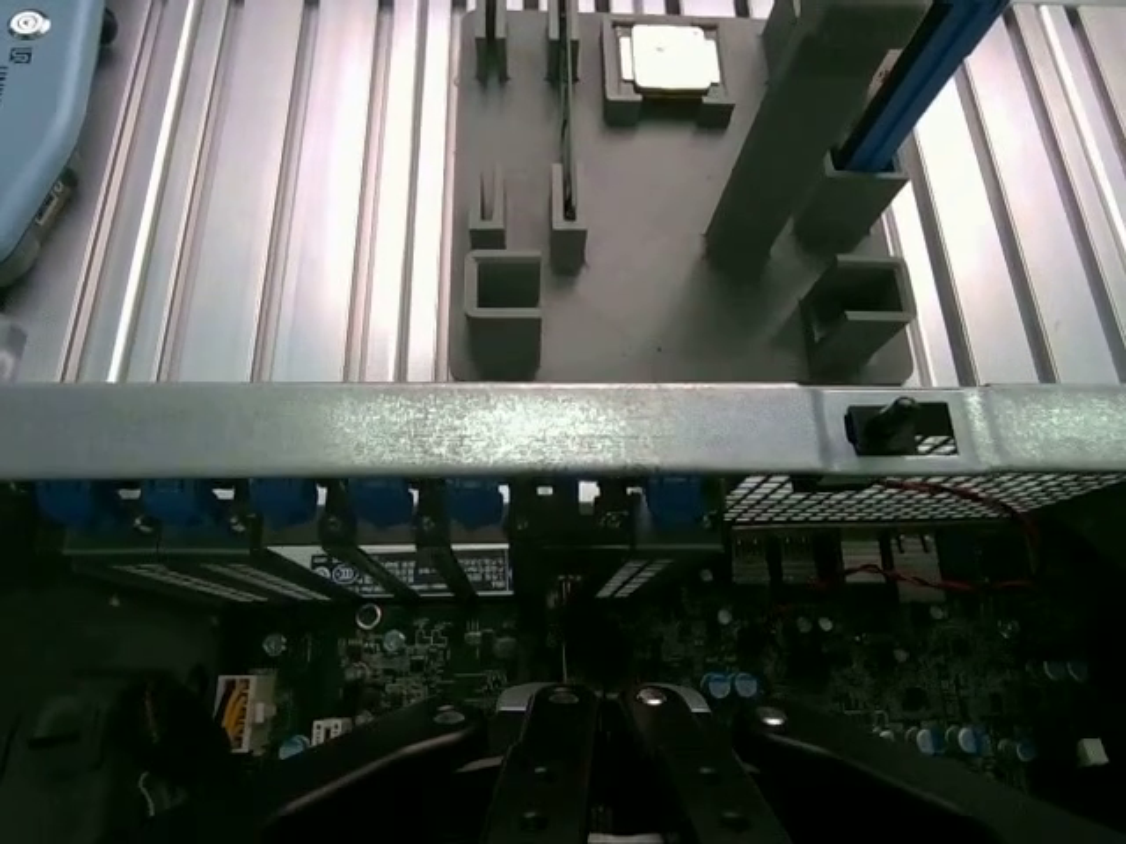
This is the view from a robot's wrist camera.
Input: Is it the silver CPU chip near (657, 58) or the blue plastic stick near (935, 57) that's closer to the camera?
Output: the blue plastic stick
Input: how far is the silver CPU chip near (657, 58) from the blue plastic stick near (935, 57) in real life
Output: 13.9 centimetres
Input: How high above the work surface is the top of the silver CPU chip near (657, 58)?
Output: 2.4 centimetres
